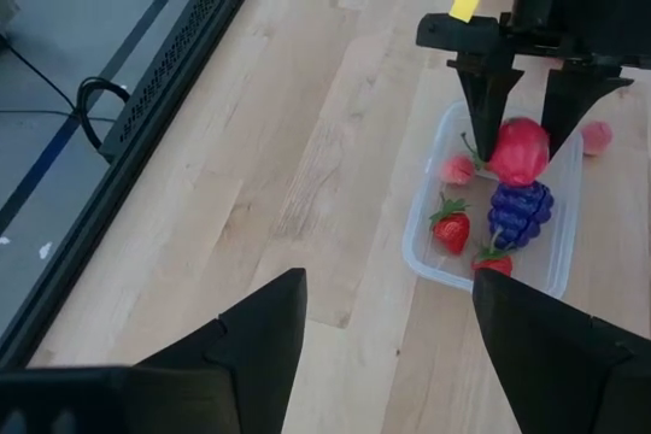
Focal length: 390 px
Prompt: The small pink fruit at [457, 170] closer than 60 centimeters to the fingertips? True or false?
Response: true

Prompt: Sideways move to line up with the red strawberry-like fruit at [449, 221], please. (in cm)
Response: right: 6.7 centimeters

Prompt: Would the hand remain short of the red strawberry-like fruit at [449, 221] following a 9 centimeters forward move along its axis? True or false?
Response: true

